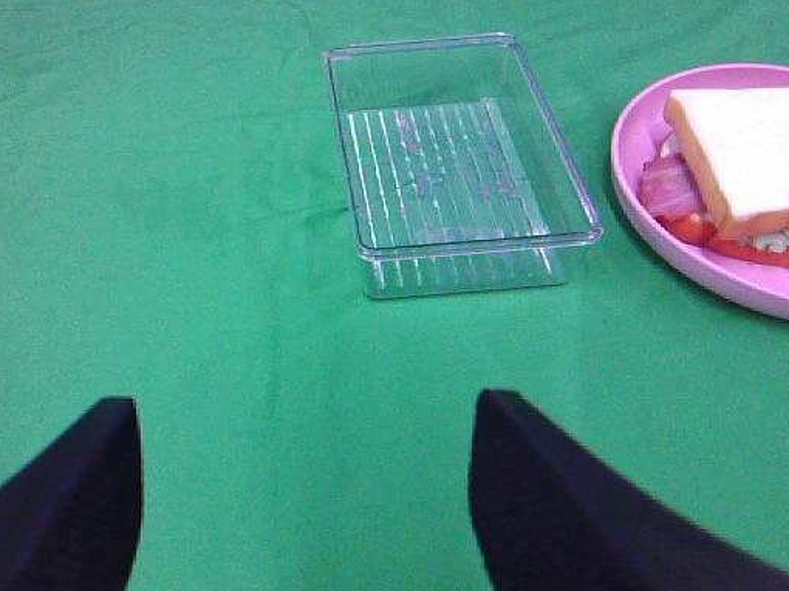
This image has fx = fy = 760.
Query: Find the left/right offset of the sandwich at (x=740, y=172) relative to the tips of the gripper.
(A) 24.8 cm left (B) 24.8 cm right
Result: B
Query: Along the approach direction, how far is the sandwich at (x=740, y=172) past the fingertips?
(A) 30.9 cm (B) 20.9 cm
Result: A
